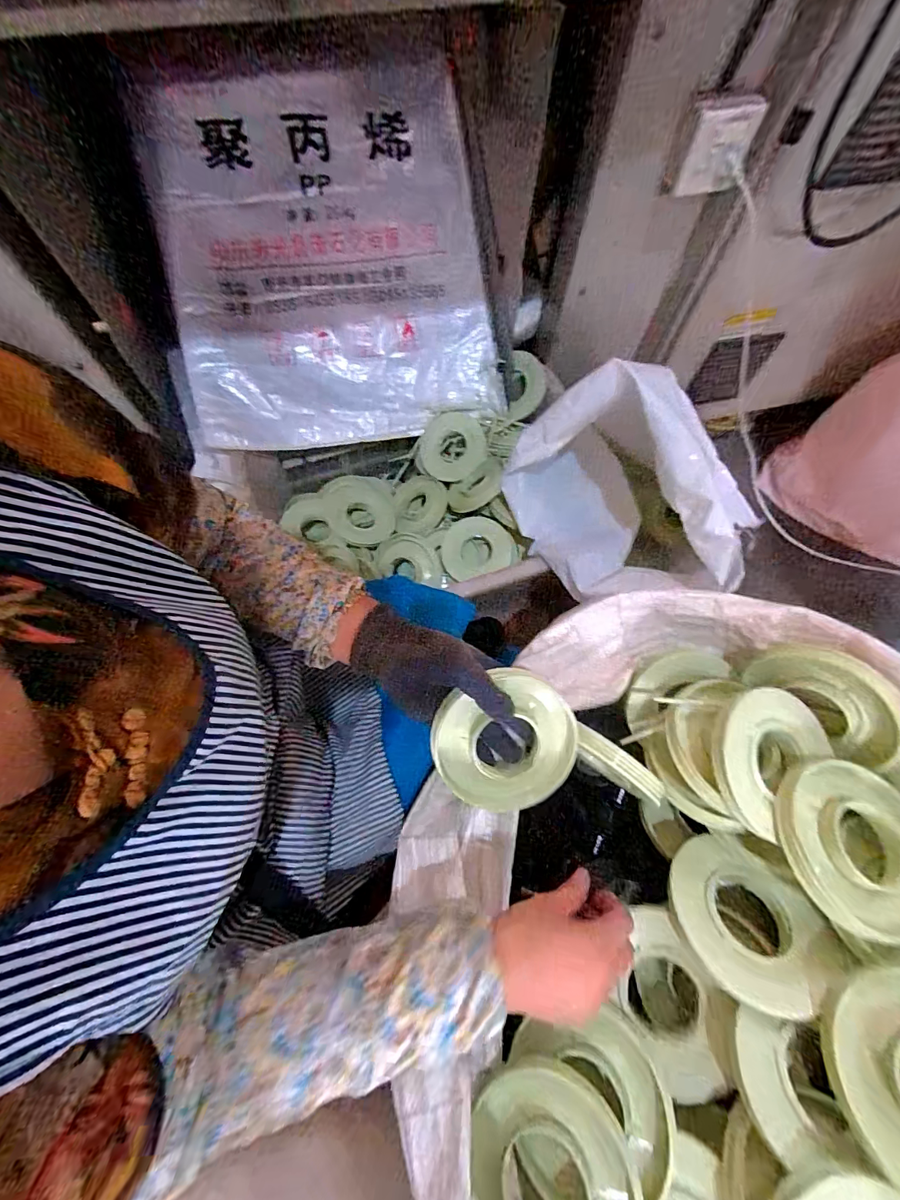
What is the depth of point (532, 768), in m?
0.386
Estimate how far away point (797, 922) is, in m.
0.374
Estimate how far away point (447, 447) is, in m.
0.857
